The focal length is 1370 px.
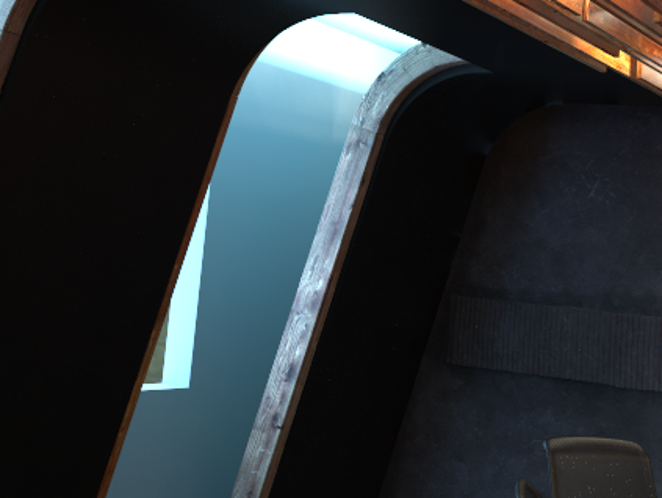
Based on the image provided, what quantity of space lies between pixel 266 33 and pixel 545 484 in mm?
4099

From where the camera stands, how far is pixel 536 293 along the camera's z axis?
942 centimetres

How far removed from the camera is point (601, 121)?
9234mm

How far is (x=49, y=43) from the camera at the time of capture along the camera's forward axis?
5458 millimetres

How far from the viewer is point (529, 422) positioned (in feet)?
30.9

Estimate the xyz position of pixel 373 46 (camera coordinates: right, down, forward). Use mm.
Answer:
(336, -1555, 10663)

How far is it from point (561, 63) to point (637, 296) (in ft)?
7.39

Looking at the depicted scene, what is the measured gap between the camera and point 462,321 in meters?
9.63

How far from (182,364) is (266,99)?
5.98ft

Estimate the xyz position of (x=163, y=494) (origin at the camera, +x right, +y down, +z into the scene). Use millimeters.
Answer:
(-1000, 1411, 8649)

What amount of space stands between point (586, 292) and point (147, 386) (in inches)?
113

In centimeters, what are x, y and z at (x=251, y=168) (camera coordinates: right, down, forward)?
(-53, -53, 922)

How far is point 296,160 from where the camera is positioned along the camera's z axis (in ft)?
32.0

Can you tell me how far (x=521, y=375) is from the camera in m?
9.45

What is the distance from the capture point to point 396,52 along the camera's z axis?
36.2ft

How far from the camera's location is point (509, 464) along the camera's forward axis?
947cm
